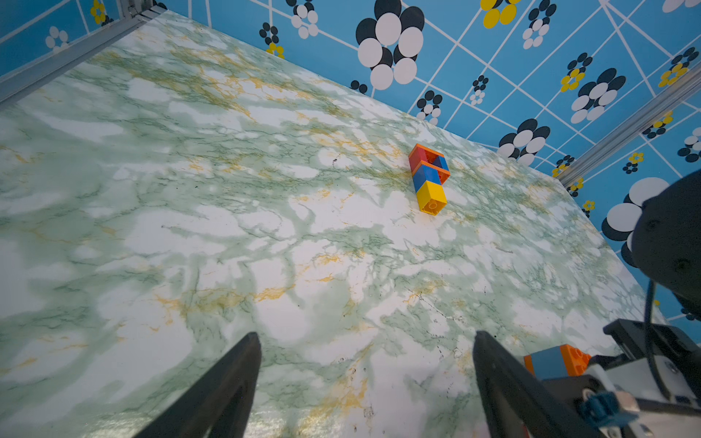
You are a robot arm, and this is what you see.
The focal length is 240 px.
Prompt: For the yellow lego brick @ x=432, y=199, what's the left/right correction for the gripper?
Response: 111 mm right

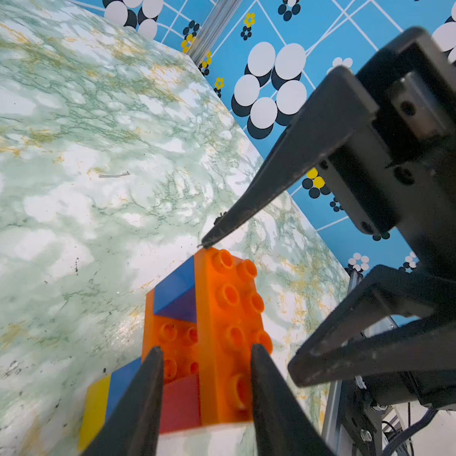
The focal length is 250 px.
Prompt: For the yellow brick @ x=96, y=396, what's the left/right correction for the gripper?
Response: 65 mm left

